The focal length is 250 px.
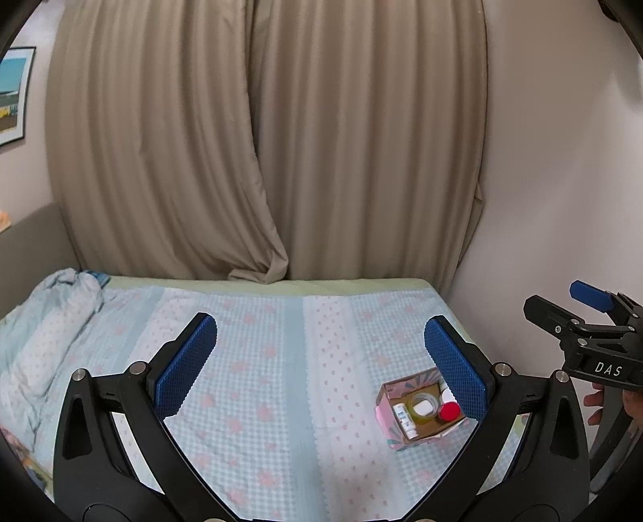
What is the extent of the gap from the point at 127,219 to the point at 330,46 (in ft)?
3.495

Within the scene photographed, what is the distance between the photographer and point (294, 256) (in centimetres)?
103.1

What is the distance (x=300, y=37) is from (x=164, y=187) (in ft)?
2.477

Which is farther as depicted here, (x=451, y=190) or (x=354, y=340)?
(x=451, y=190)

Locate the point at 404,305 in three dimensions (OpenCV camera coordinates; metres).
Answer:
(0.332, 0.228, 0.956)

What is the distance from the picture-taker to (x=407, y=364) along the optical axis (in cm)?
69.2

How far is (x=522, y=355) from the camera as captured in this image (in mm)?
625

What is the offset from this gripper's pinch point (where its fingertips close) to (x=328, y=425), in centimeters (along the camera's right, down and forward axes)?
(1.5, 40.7, 37.6)

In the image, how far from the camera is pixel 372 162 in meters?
0.890

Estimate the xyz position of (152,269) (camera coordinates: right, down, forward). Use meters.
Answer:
(-0.789, 0.092, 0.949)

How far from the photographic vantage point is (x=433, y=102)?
77.5cm

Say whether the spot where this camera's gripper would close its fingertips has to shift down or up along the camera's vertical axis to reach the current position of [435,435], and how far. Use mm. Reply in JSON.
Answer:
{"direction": "down", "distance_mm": 396}

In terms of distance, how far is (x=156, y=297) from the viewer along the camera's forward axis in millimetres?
848

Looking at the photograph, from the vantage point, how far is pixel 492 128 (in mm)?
764

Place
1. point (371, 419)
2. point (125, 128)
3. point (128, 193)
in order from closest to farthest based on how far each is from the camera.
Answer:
point (371, 419), point (125, 128), point (128, 193)

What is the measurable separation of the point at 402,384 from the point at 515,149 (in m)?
0.901

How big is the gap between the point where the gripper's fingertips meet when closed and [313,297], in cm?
85.9

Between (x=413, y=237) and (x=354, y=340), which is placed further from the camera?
(x=413, y=237)

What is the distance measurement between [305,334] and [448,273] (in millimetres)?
747

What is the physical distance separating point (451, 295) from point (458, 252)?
0.243 m

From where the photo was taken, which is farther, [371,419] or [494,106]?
[494,106]

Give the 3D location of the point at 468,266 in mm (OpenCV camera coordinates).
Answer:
(679, 80, 1013)

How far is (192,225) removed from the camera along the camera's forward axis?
0.900 m

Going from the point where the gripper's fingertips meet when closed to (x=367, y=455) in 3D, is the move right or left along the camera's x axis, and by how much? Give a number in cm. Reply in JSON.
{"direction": "right", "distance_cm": 10.5}

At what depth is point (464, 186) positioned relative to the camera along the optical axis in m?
0.907

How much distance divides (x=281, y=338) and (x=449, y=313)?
675 mm

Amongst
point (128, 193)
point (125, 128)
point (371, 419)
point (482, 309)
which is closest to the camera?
point (371, 419)
